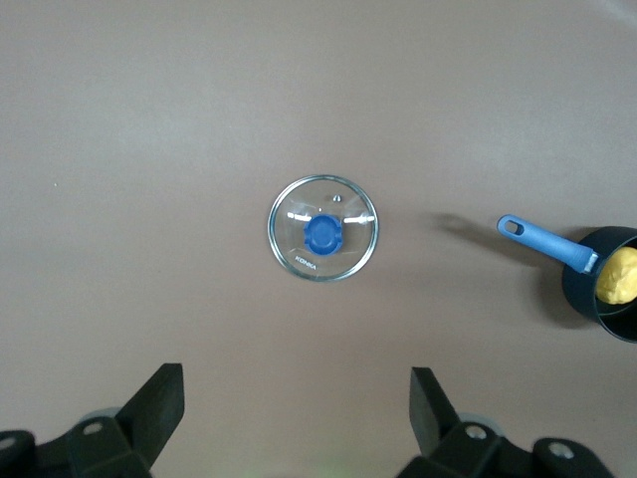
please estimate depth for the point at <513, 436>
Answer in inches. 27.2 in
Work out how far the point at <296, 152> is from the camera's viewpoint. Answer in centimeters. 59.6 cm
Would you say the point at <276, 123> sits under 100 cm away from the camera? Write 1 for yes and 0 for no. 1
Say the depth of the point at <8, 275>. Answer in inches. 24.8 in
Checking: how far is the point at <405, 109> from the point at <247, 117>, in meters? 0.241 m
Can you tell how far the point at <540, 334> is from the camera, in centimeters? 65.4 cm
